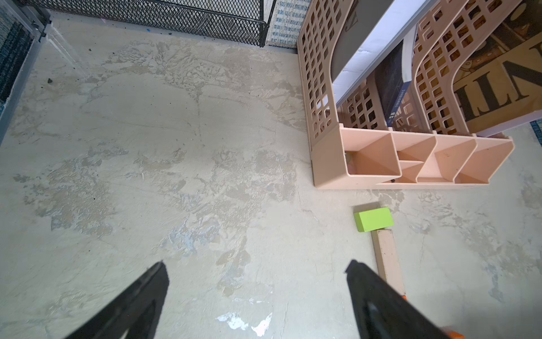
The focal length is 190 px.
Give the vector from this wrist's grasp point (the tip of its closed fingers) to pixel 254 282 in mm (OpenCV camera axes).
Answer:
(-13, 101, 167)

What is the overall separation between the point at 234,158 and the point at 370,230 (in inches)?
9.70

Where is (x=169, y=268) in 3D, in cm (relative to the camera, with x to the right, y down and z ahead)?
(-12.3, 12.6, 24.8)

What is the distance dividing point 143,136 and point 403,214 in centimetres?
45.6

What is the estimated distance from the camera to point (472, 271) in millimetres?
335

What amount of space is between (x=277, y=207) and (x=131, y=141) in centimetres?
24.1

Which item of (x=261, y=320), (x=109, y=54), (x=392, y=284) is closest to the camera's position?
(x=261, y=320)

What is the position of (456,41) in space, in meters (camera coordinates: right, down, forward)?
(0.324, -0.194, 0.317)

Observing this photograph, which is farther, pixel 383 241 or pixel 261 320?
pixel 383 241

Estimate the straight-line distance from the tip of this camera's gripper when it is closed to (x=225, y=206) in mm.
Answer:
198

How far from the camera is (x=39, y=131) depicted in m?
0.27

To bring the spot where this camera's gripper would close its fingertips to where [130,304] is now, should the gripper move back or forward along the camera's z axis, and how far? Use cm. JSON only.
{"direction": "back", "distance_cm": 2.7}

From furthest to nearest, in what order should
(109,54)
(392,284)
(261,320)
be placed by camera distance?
(109,54) → (392,284) → (261,320)

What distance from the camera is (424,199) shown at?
1.182ft

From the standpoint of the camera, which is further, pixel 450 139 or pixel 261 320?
pixel 450 139

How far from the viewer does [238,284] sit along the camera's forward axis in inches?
10.17

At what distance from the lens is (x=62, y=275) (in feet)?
0.74

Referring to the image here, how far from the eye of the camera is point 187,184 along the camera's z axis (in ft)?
0.93

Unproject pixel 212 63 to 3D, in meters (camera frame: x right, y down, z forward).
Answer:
(-0.095, -0.179, 0.355)

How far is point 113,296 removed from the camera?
0.750 ft

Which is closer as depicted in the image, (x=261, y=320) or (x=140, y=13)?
(x=261, y=320)

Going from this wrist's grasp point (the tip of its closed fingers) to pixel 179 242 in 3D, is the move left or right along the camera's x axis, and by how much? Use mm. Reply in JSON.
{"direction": "left", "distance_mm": 115}

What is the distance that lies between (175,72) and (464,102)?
1.623 feet

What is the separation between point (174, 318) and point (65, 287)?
13.0 cm

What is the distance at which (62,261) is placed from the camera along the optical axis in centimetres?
22.9

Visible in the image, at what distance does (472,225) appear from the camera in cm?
36.4
